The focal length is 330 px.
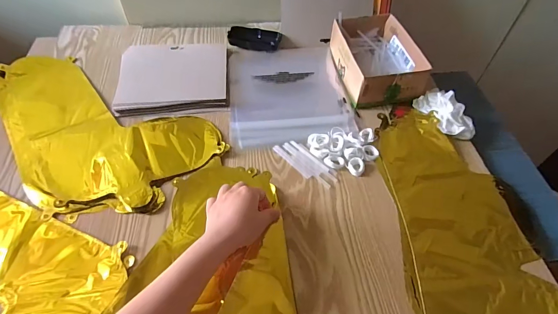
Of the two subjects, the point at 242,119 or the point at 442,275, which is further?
the point at 242,119

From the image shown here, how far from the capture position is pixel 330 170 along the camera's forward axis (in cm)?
51.2

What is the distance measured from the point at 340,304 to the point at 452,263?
15.8 cm

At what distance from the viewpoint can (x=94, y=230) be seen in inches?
17.83

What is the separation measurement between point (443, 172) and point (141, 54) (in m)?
0.60

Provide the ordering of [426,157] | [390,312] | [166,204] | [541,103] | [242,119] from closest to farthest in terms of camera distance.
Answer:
[390,312]
[166,204]
[426,157]
[242,119]
[541,103]

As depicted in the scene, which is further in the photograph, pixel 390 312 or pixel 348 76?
pixel 348 76

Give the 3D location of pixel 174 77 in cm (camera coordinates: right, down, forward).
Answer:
(-20.2, -15.3, 64.0)

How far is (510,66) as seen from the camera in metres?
1.46

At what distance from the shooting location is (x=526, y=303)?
1.290ft

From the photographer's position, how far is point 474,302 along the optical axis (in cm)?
39.6

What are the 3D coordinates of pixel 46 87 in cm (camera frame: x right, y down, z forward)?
(-43.8, -13.1, 62.1)

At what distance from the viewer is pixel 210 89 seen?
632 mm

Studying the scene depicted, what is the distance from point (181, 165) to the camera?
0.51 meters

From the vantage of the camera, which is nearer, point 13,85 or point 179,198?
point 179,198

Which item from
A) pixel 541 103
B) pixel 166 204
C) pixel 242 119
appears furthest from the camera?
pixel 541 103

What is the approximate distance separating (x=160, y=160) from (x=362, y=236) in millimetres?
322

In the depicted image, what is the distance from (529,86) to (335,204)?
1.38 m

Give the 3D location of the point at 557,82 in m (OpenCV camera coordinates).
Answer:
(1.089, -0.291, 1.292)

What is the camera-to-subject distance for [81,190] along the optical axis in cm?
48.4

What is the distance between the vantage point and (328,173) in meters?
0.51

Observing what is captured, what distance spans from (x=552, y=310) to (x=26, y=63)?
3.011ft

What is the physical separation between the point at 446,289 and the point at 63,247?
1.588ft
